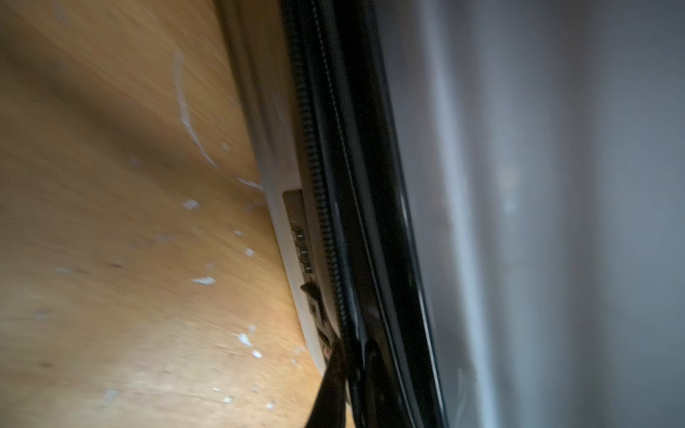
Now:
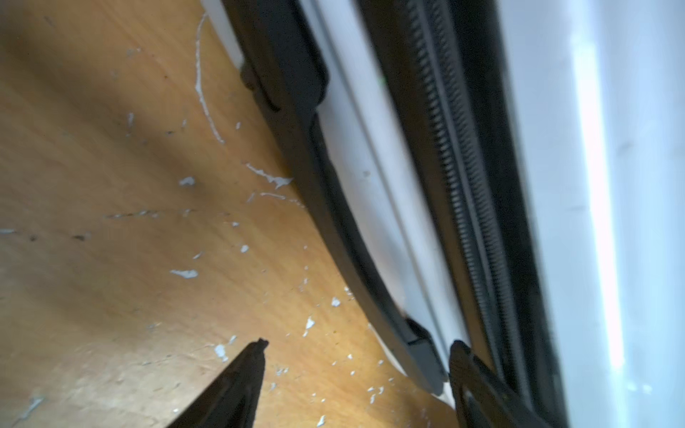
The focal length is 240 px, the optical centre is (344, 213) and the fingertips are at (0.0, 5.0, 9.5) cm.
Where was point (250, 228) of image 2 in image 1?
[252, 234]
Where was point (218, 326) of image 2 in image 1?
[238, 319]
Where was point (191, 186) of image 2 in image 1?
[195, 207]
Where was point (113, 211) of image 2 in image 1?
[137, 240]
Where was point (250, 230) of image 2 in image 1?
[251, 236]
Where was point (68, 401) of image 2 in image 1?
[133, 390]
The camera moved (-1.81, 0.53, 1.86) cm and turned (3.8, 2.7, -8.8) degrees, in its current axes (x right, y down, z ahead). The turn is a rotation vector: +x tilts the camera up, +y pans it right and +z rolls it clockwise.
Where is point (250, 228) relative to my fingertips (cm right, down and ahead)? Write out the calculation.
In image 1: (252, 234)
Lens distortion: small
Without the rotation = (252, 234) rotated by (-3.8, -2.7, 8.8) degrees = (235, 235)
Parallax in x = 235 − 250 = -15 px
Pixels from centre = 235 − 344 = -109 px
Depth = (focal length × move right − pixels from centre × move ahead) / parallax = (240 × (-1.81) − (-109) × 1.86) / (-15) = (-434.4 − (-202.74)) / (-15) = -231.66 / (-15) = 15.4 cm
Right of the camera = (x − centre x) × depth / focal length = (250 − 344) × 15.4 / 240 = -6.0 cm
Down from the camera = (y − centre y) × depth / focal length = (228 − 213) × 15.4 / 240 = 1.0 cm
Offset = (right, down, depth) − fingertips = (-6.0, 1.0, 15.4) − (0.0, 5.0, 9.5) = (-6.0, -4.0, 5.9) cm
Is that point where the fingertips would close? no
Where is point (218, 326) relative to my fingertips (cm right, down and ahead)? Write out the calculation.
In image 1: (238, 319)
Lens distortion: small, but non-square pixels can throw off triangulation
Depth by eye ≈ 14.1 cm
Right of the camera ≈ -7.4 cm
Down from the camera ≈ 6.3 cm
Offset = (right, down, depth) − fingertips = (-7.4, 6.3, 14.1) − (0.0, 5.0, 9.5) = (-7.4, 1.3, 4.6) cm
Is that point where the fingertips would close? no
